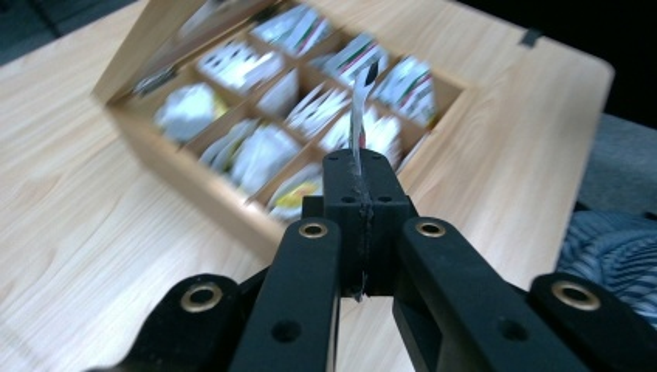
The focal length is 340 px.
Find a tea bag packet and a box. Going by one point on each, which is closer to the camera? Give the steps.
Tea bag packet: at (405, 90), depth ~ 29.8 cm
Box: at (163, 27), depth ~ 20.1 cm
Depths: 20.1 < 29.8
Closer to the camera: box
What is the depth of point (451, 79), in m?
0.309
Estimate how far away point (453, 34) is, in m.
0.480
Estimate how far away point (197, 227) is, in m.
0.292
